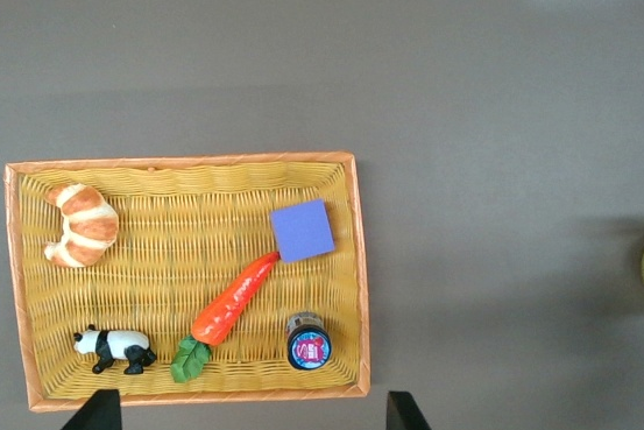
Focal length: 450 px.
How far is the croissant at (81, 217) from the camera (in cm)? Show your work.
True size ≈ 9.5 cm
Opposite edges: (80, 266), (82, 184)
Apparent size = √((82 − 80)² + (266 − 184)²) = 82 px
Distance from the camera = focal length × true size / apparent size = 450 × 9.5 / 82 = 52.1 cm
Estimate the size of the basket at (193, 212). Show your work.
True size ≈ 39.7 cm
Opposite edges: (13, 287), (364, 271)
Apparent size = √((364 − 13)² + (287 − 271)²) = 351 px
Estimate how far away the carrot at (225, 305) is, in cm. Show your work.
True size ≈ 12.1 cm
Opposite edges: (201, 341), (258, 258)
Apparent size = √((258 − 201)² + (341 − 258)²) = 101 px
Distance from the camera = focal length × true size / apparent size = 450 × 12.1 / 101 = 53.9 cm
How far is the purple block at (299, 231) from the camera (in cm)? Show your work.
True size ≈ 6.3 cm
Opposite edges: (275, 238), (329, 224)
Apparent size = √((329 − 275)² + (238 − 224)²) = 56 px
Distance from the camera = focal length × true size / apparent size = 450 × 6.3 / 56 = 50.6 cm
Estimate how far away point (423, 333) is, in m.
0.59
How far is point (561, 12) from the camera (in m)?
0.58
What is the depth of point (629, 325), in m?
0.60
